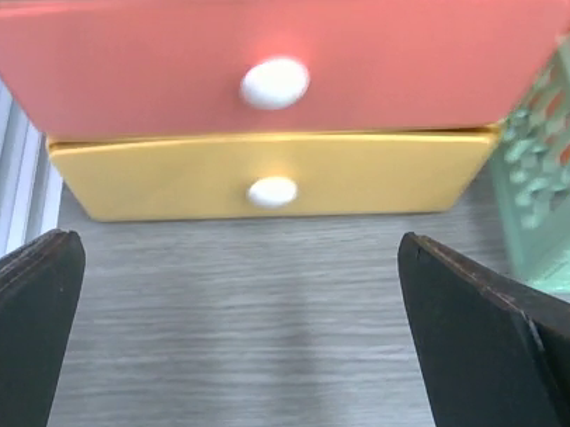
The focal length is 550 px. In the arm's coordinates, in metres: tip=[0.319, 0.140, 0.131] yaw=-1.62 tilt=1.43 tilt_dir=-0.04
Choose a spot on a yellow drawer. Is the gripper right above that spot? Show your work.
Yellow drawer: pixel (287, 173)
Going straight down, the gripper lands at: (259, 356)
Offset right in the picture ≈ 0.016 m
Offset up in the picture ≈ 0.066 m
Picture right, in the arm's axes = (cos(yaw), sin(yaw)) = (cos(-1.62), sin(-1.62)) = (-0.049, -0.999)
Picture up, in the arm's axes = (-sin(yaw), cos(yaw)) = (0.999, -0.049)
Move = offset right × picture right + offset up × picture up = 0.016 × (-0.049, -0.999) + 0.066 × (0.999, -0.049) = (0.065, -0.019) m
New position = tip + move = (0.319, 0.140) + (0.065, -0.019) = (0.384, 0.121) m
Length of the move = √(0.065² + (-0.019)²) = 0.068 m
Lined up (within 0.02 m)? 0.068 ≥ 0.02, so no
